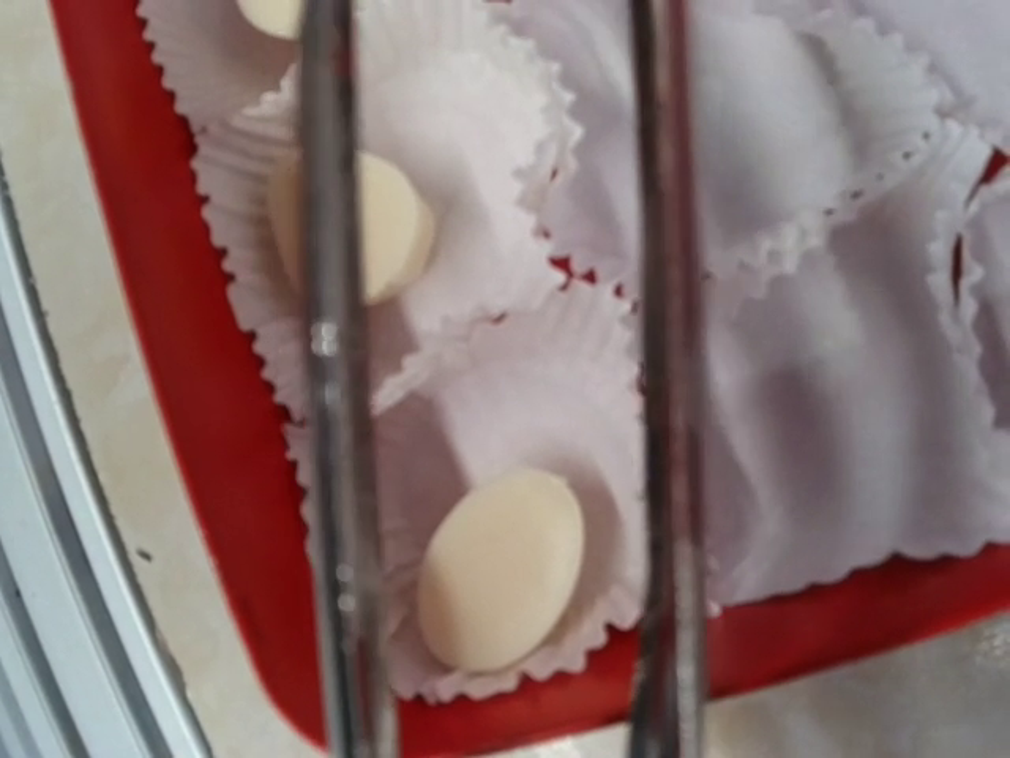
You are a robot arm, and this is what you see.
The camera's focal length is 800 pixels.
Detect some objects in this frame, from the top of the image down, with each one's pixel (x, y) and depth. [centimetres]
- white paper baking cup: [215, 65]; 15.3 cm
- white paper baking cup: [464, 106]; 14.9 cm
- white paper baking cup: [846, 123]; 12.0 cm
- white paper baking cup: [592, 217]; 13.7 cm
- cream oval candy: [396, 228]; 14.6 cm
- white paper baking cup: [980, 332]; 12.2 cm
- white paper baking cup: [553, 387]; 15.2 cm
- red tray: [224, 424]; 13.0 cm
- white paper baking cup: [856, 430]; 12.4 cm
- white paper baking cup: [297, 436]; 14.9 cm
- cream oval candy: [497, 575]; 14.4 cm

